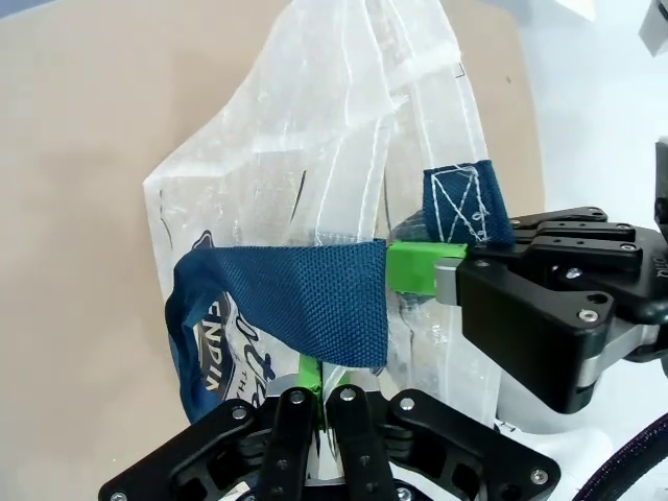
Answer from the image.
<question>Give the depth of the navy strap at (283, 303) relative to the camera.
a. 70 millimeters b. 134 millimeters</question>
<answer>b</answer>
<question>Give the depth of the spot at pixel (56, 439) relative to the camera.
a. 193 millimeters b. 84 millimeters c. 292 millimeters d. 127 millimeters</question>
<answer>c</answer>
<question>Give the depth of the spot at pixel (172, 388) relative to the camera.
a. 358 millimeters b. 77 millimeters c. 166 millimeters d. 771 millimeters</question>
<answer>a</answer>
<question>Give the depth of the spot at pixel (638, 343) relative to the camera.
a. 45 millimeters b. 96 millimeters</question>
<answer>b</answer>
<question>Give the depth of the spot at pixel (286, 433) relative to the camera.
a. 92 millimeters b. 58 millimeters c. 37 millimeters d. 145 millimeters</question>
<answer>a</answer>
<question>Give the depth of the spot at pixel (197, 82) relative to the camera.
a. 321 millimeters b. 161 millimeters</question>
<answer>a</answer>
